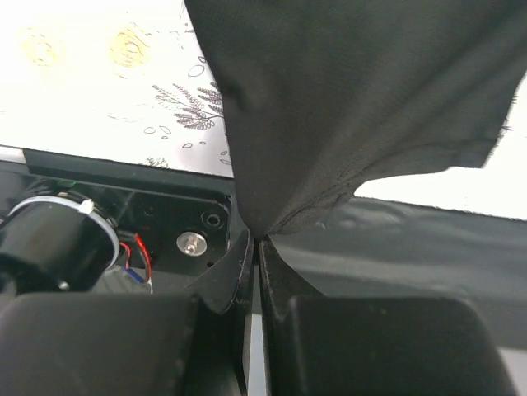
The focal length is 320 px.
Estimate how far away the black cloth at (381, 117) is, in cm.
15.7
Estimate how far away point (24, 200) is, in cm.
19.8
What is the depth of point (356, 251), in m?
0.211
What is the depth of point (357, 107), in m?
0.154
